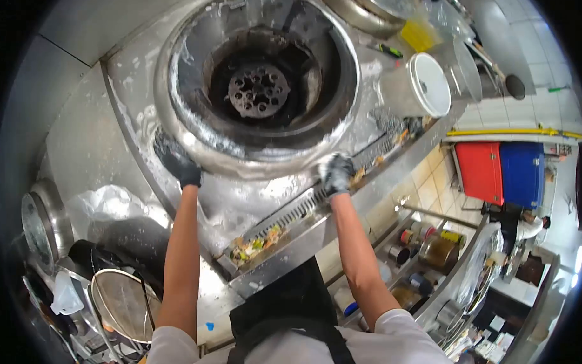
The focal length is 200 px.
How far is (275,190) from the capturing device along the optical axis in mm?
536

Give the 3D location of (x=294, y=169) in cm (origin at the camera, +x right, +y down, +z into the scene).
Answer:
(0.9, -2.8, 45.4)

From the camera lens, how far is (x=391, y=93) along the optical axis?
52.5 cm

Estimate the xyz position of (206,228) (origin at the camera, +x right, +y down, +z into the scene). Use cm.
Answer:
(-23.6, 12.8, 50.0)

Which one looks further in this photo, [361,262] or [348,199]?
[348,199]

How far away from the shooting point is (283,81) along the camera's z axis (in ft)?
1.92

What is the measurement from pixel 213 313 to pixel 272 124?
1596mm

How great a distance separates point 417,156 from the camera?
586 millimetres

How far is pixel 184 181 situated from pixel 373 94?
2.054 feet

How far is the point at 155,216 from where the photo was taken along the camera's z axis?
39.7 centimetres

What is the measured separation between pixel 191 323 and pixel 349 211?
15.64 inches

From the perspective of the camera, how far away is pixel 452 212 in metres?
1.87

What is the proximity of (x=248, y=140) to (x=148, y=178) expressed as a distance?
308 mm

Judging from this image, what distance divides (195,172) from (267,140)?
189 mm

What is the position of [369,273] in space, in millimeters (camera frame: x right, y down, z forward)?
(169, 195, 362)

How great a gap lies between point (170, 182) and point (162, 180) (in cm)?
2.3

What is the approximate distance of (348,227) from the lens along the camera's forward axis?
41.6 cm

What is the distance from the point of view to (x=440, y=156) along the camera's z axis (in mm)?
1721

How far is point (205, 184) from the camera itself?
49.1 centimetres
